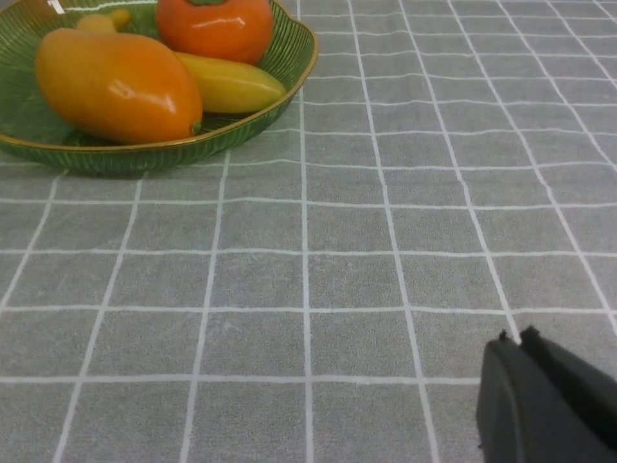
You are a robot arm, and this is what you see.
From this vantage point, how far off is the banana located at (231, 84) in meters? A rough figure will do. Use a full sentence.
The banana located at (231, 84) has a depth from the camera of 0.38 meters.

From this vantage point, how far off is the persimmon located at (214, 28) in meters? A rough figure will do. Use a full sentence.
The persimmon located at (214, 28) has a depth from the camera of 0.40 meters.

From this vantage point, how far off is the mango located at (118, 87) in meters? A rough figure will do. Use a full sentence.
The mango located at (118, 87) has a depth from the camera of 0.33 meters.

